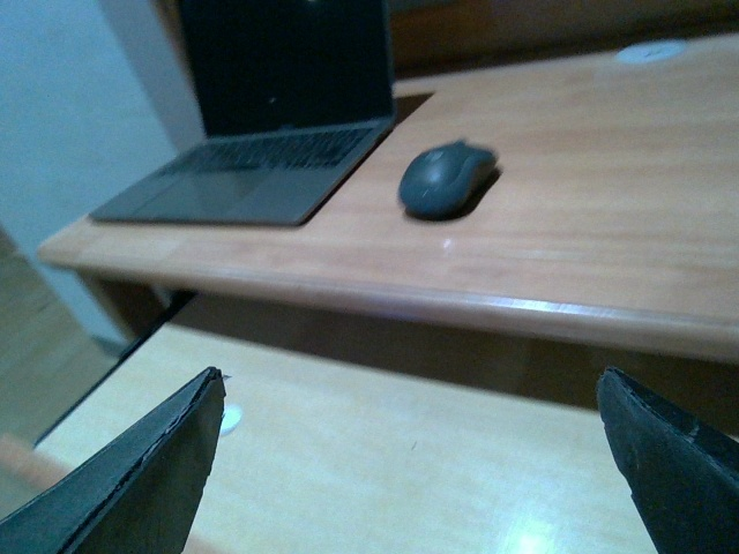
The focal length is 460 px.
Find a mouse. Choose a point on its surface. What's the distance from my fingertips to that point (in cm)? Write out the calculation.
Where the fingertips would meet: at (405, 385), depth ~ 10.0 cm
Mouse: at (445, 178), depth ~ 30.4 cm
Forward = object depth - fingertip depth = 30.4 - 10.0 = 20.4 cm
Right of the fingertips ~ 4.2 cm
Down from the fingertips ~ -9.2 cm
Total distance = sqrt(forward**2 + right**2 + down**2) = sqrt(20.4**2 + 4.2**2 + (-9.2)**2) = 22.8 cm
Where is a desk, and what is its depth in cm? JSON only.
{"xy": [601, 231], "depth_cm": 26.5}
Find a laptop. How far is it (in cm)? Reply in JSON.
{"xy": [267, 173], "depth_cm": 44.5}
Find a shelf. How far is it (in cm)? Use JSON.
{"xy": [381, 451], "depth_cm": 27.6}
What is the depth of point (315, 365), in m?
0.348
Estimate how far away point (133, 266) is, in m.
0.381
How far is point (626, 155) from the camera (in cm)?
31.7
